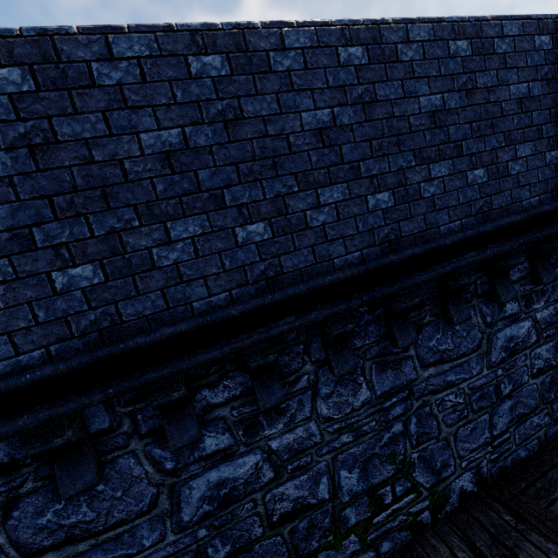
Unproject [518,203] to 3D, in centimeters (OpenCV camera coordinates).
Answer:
(327, -103, 381)

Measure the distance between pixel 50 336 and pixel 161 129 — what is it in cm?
193

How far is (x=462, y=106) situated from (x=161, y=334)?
13.9ft

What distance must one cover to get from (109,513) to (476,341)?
212 inches

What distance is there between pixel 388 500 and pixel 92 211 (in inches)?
208

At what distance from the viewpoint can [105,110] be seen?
2236mm

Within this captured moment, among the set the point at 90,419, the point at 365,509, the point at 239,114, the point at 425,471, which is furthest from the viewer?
the point at 425,471

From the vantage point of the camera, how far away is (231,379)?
3.24 meters

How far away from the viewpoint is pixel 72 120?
218cm

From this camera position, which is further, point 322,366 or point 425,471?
point 425,471

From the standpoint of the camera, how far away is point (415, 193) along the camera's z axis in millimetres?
3256

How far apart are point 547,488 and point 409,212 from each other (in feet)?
17.2

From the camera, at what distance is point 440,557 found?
4.03 metres

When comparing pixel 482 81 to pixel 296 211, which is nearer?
pixel 296 211

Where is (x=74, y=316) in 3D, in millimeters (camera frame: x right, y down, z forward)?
(-1667, 309, 2275)

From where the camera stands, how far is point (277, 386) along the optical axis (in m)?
3.26

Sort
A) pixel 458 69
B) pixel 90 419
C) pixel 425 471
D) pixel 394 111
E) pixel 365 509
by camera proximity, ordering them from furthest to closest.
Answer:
pixel 425 471, pixel 365 509, pixel 458 69, pixel 394 111, pixel 90 419

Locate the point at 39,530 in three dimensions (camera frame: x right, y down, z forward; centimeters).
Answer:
(-236, 248, 275)

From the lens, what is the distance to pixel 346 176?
2.96 m

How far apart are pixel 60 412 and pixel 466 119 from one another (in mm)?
5272

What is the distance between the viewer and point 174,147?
7.93 feet

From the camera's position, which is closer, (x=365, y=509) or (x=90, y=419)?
(x=90, y=419)

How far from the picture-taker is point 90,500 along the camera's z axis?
9.41 feet
